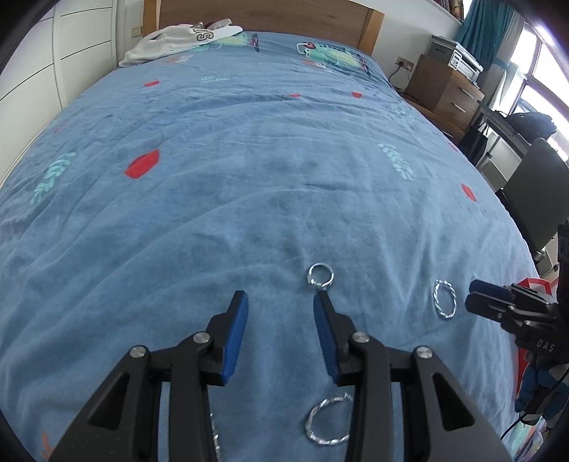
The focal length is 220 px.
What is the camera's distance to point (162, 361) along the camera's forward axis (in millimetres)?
65

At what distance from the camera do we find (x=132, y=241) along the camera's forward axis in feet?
0.46

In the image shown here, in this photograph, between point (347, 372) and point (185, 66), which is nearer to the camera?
point (347, 372)

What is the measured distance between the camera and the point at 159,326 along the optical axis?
115mm

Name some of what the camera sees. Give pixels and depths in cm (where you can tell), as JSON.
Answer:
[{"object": "dark chair", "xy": [540, 198]}, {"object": "white garment", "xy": [177, 38]}, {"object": "blue bedspread", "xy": [248, 177], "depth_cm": 19.7}, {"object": "small ring", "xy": [320, 276]}, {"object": "wooden headboard", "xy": [267, 14]}]

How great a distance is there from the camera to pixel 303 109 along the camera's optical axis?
0.32 m

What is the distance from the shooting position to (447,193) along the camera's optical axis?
0.912 ft

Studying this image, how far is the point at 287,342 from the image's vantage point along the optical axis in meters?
0.13

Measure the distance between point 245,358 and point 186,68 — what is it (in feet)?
2.33

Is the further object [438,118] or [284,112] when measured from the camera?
[438,118]

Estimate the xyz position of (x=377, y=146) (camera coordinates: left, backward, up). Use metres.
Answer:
(-0.154, -0.302, 0.149)

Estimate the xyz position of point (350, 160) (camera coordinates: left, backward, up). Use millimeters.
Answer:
(-85, -250, 98)

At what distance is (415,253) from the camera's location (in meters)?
0.18

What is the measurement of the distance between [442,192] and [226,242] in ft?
1.08

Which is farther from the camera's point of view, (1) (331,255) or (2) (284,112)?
(2) (284,112)

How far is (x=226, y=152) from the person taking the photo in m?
0.21

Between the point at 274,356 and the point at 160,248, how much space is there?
10.8cm

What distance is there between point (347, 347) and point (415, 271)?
0.14m
